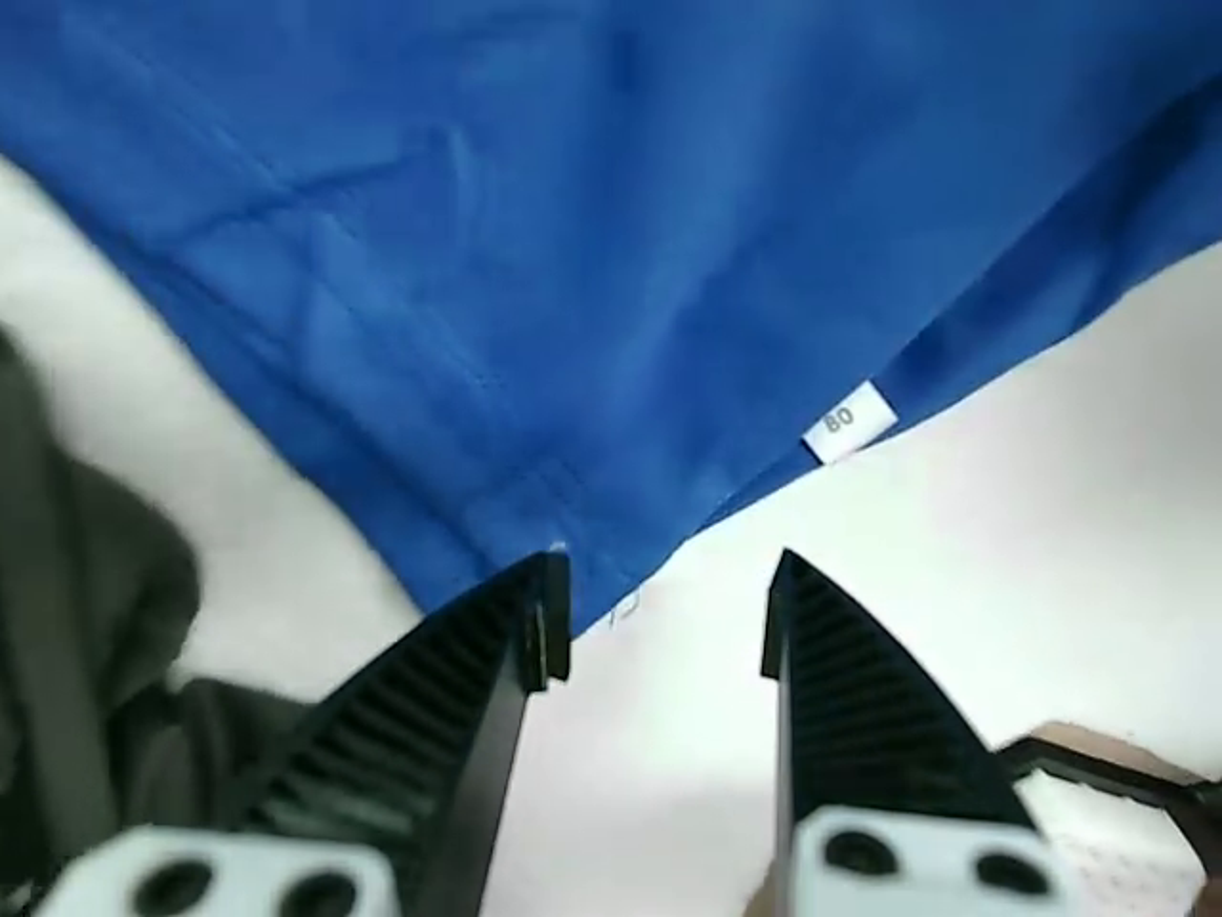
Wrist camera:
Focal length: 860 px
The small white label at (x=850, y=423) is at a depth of 16 centimeters.
